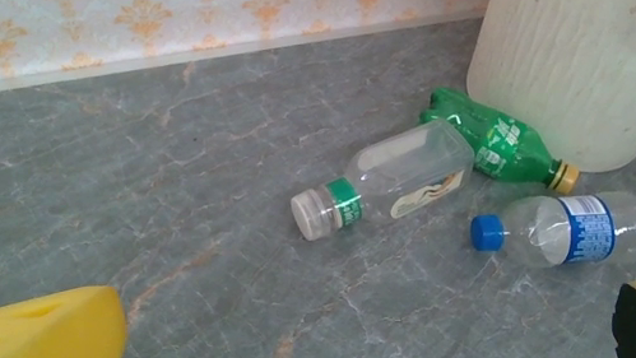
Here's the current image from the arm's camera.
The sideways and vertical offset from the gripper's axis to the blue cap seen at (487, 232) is 0.101 meters to the right and 0.189 meters down.
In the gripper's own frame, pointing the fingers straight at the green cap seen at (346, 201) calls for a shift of 0.016 meters to the left and 0.165 meters down.
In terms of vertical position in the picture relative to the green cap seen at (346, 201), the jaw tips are further down.
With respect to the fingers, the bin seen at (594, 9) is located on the right.
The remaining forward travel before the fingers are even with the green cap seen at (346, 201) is 0.275 meters.
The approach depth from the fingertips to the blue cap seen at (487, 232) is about 0.266 meters.
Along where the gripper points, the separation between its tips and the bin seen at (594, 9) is 0.345 meters.
